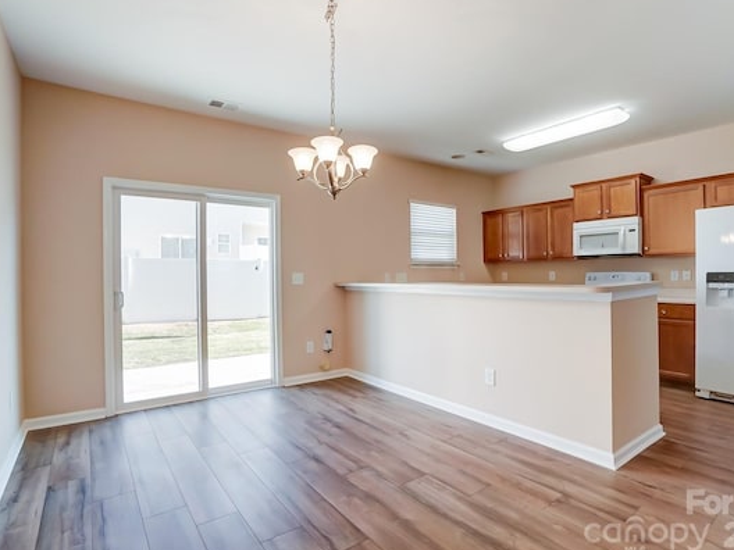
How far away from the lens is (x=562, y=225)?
5501 mm

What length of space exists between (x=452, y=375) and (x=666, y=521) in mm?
1776

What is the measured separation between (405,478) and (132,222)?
3.20 m

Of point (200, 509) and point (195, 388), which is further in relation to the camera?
point (195, 388)

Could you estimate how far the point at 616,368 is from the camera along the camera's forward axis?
2479 mm

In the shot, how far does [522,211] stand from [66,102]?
5.41 metres

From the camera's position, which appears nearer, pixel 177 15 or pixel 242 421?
pixel 177 15

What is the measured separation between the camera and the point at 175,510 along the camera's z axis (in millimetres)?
2169

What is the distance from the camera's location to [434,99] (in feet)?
12.0

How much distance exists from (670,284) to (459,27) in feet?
13.3

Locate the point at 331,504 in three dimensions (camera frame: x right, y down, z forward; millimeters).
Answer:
(-181, 1207, 2167)

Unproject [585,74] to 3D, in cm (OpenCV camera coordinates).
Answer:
(172, -157, 315)

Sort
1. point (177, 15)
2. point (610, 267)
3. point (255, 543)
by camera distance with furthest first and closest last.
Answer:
1. point (610, 267)
2. point (177, 15)
3. point (255, 543)

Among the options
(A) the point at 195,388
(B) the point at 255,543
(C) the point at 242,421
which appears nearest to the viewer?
(B) the point at 255,543

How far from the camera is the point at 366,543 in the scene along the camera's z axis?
1.84 meters

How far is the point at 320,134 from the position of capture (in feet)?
15.2

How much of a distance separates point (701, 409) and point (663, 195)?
2341 mm

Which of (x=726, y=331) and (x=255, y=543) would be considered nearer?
(x=255, y=543)

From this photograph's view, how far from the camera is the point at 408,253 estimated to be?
18.5 ft

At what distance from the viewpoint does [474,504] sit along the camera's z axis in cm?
211

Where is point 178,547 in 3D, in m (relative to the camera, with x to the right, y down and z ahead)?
(-0.83, 1.22, 1.87)

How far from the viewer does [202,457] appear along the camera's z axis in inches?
110

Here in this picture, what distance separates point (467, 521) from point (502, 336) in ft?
4.65
